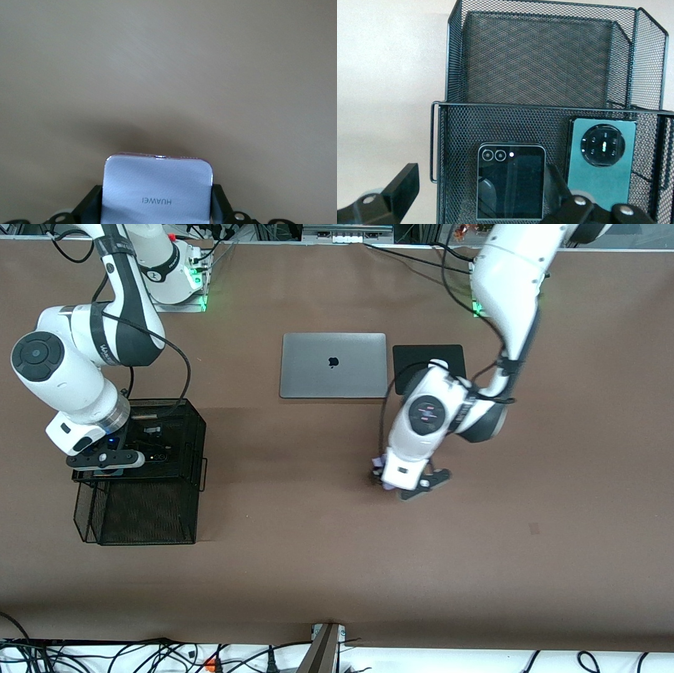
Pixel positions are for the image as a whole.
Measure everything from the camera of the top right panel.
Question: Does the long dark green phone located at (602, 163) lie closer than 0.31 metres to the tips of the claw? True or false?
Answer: True

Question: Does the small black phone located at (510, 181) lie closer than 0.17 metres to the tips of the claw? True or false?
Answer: True

